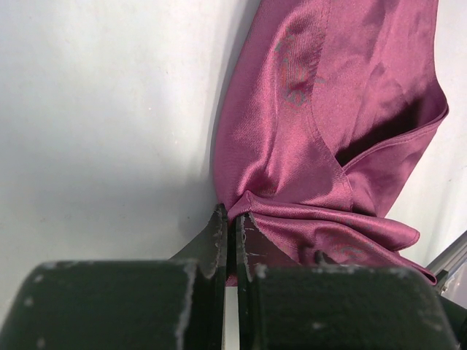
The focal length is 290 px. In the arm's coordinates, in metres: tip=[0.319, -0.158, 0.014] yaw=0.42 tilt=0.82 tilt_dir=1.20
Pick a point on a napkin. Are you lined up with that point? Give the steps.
Napkin: pixel (328, 109)
Where the gripper would land if lowered vertically: (215, 199)
Offset right in the image ~ 0.073 m
Offset up in the image ~ 0.045 m
Image right, in the arm's axes = (cos(yaw), sin(yaw)) = (cos(0.42), sin(0.42)) = (0.913, 0.408)
Image up, in the arm's axes = (-sin(yaw), cos(yaw)) = (-0.408, 0.913)
Move = offset right * image right + offset up * image up = 0.073 * (0.913, 0.408) + 0.045 * (-0.408, 0.913) = (0.048, 0.071) m
Target = tip + move = (0.319, -0.158) + (0.048, 0.071) = (0.367, -0.087) m
Distance to move = sqrt(0.048**2 + 0.071**2) = 0.086 m
Lined up (within 0.02 m)? 0.086 >= 0.02, so no
